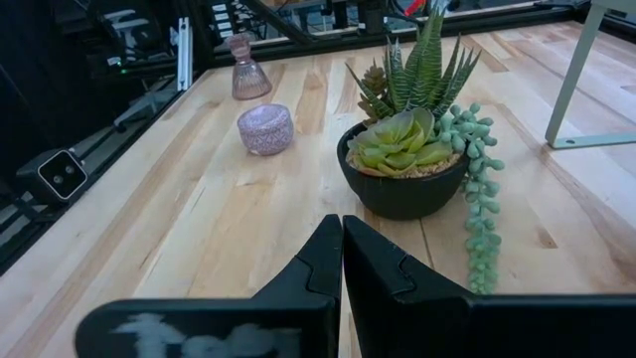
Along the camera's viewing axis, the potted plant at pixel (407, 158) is 0.22 m out.
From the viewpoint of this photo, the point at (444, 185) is 0.22 m away.
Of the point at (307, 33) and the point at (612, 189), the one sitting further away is the point at (307, 33).
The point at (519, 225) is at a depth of 0.24 m.
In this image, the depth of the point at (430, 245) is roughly 0.24 m.
